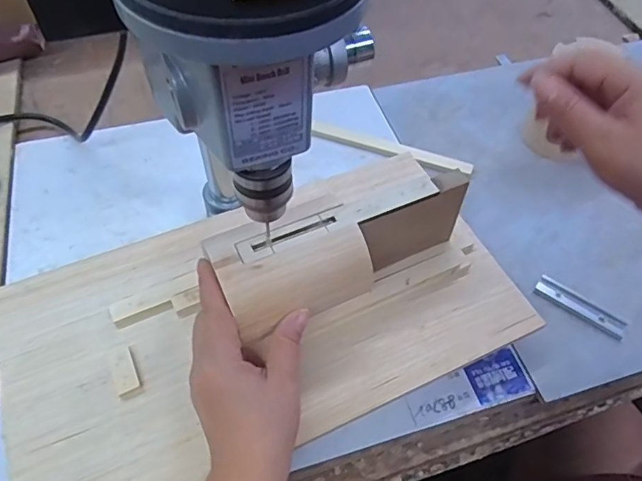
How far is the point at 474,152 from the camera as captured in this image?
546 millimetres

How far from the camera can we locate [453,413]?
0.387 m

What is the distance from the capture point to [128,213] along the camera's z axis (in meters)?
0.495

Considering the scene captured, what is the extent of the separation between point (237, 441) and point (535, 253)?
33.1 cm

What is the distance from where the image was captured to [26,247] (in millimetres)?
464

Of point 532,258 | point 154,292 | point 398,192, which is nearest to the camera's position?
point 398,192

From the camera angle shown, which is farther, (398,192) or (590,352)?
(590,352)

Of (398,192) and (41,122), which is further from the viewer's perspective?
(41,122)

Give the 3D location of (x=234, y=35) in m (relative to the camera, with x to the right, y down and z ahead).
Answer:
(-0.028, -0.065, 0.162)

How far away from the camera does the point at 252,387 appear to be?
11.72 inches

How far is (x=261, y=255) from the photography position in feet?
1.080

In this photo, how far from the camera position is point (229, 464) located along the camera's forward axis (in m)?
0.286

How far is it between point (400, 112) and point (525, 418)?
13.75 inches

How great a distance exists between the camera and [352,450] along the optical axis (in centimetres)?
37.5

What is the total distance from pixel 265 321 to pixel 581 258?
316 millimetres

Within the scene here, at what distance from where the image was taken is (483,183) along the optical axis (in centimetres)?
52.1

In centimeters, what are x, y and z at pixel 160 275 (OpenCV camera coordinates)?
(-13.0, 2.9, 41.3)

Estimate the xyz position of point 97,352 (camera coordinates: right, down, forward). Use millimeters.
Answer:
(-163, 82, 373)

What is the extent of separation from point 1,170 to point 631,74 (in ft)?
1.780

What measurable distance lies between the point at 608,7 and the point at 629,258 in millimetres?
464

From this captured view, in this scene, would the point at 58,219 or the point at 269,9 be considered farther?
the point at 58,219

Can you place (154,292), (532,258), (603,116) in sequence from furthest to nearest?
(532,258), (154,292), (603,116)

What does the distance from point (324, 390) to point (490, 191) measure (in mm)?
279
